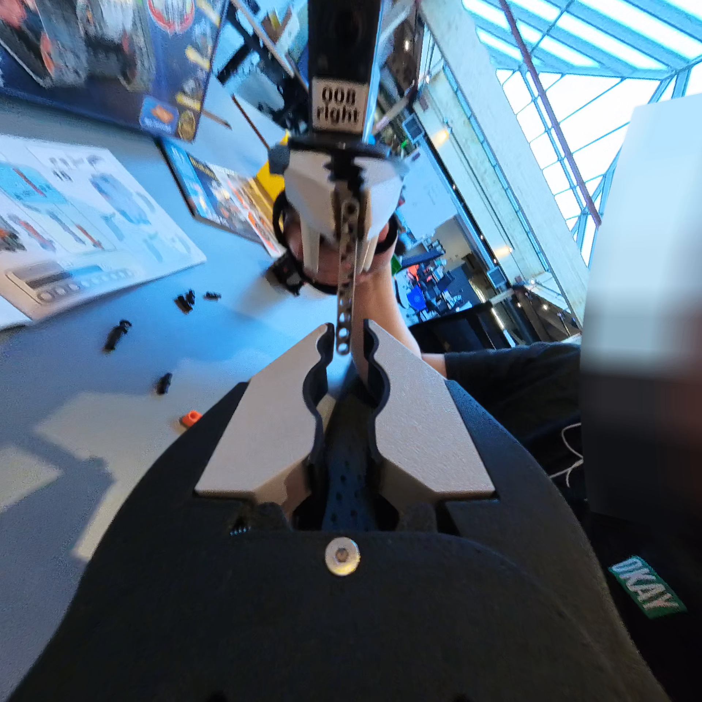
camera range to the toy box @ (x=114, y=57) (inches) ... 10
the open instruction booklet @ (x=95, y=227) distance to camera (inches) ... 9
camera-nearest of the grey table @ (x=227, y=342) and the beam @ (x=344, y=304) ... beam
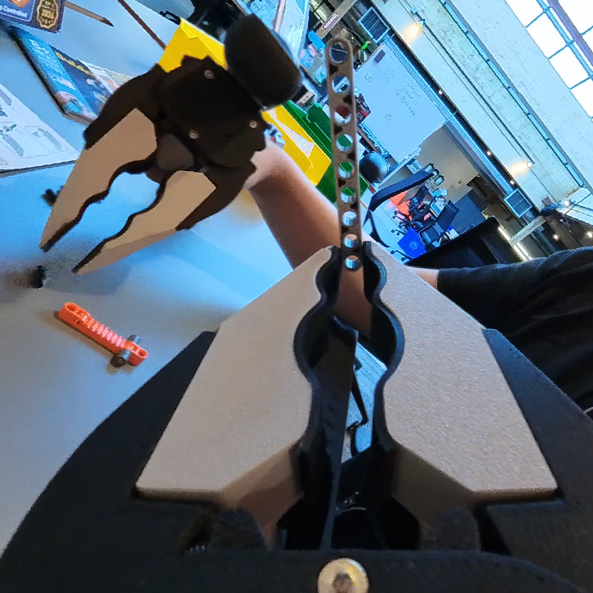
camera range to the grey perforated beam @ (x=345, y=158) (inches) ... 5
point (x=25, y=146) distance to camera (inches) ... 14
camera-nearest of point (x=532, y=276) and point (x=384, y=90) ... point (x=532, y=276)
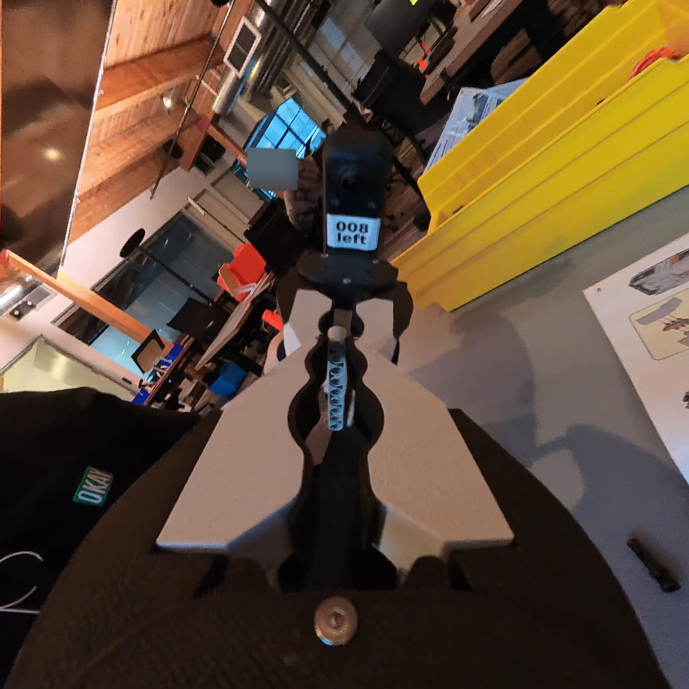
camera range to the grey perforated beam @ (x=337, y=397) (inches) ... 6
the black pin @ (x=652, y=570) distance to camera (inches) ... 6
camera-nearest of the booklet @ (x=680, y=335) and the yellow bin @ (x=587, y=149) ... booklet
